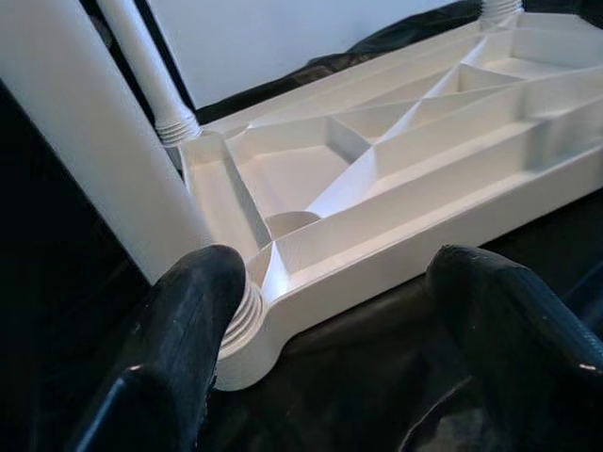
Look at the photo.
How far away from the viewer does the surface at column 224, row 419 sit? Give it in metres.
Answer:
Roughly 0.189 m.
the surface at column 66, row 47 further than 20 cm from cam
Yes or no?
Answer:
No
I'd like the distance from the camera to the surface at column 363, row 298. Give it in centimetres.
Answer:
Estimated at 21.0 cm.
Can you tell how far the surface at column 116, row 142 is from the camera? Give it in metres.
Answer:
It's roughly 0.138 m from the lens.
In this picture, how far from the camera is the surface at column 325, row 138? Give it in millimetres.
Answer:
Roughly 356 mm from the viewpoint.
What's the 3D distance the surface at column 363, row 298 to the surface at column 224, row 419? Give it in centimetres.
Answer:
approx 9.3 cm
